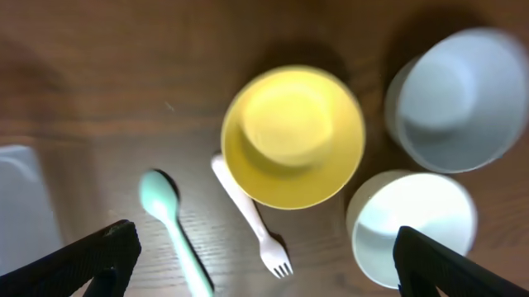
**Question:** If the light blue spoon at pixel (159, 199) should be pushed toward the pale fork at pixel (274, 256), do the fingers go on its left or right side in the camera image?
**Answer:** left

**Question:** If objects were handed over in order from the top of the image to the bottom, which of the light blue spoon at pixel (159, 199) or the pale fork at pixel (274, 256) would be handed over first?
**Answer:** the light blue spoon

**Question:** If the light blue spoon at pixel (159, 199) is handed over to where the pale fork at pixel (274, 256) sits, which way does it travel in the image, left or right?
**Answer:** right

